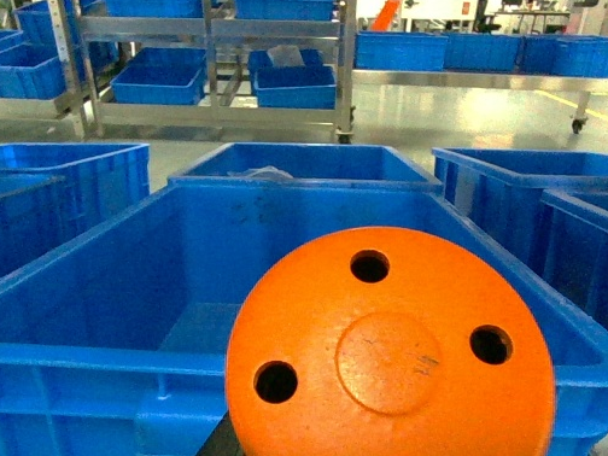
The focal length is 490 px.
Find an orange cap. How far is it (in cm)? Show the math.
Position in the image: (389, 386)
Endpoints: (227, 389), (553, 389)
Size in the image = 553 - 227 = 326 px
Physical size: about 4.4 cm
Depth = focal length * physical size / size in the image = 490 * 4.4 / 326 = 6.6 cm
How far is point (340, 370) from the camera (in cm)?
6.3
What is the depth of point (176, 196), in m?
0.571
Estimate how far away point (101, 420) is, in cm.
20.7
